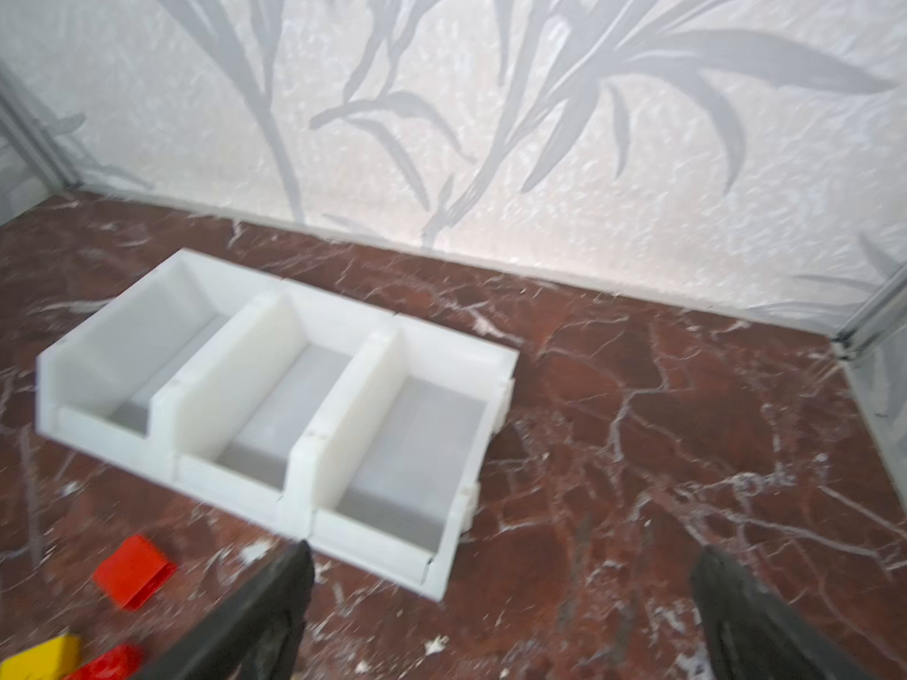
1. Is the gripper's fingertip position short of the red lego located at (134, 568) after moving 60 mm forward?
Yep
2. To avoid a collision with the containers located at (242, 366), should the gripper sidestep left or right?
Right
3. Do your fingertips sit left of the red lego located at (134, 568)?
Nope
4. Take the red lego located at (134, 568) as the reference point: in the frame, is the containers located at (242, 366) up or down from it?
Up
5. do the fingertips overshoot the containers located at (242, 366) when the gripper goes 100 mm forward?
Nope
